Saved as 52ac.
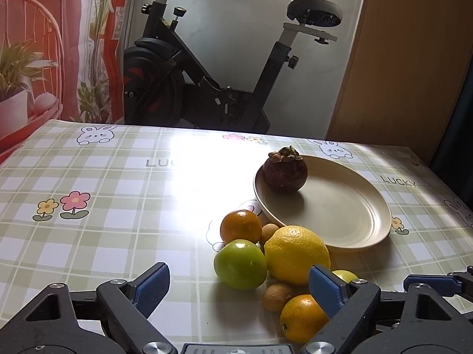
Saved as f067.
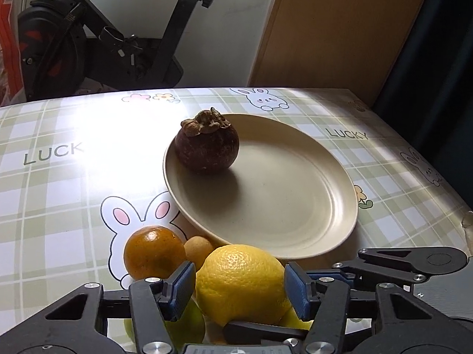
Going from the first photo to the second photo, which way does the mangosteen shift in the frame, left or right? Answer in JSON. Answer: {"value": "left"}
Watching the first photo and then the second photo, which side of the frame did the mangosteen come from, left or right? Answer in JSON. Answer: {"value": "right"}
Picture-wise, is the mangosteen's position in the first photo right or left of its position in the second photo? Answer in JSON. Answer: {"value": "right"}
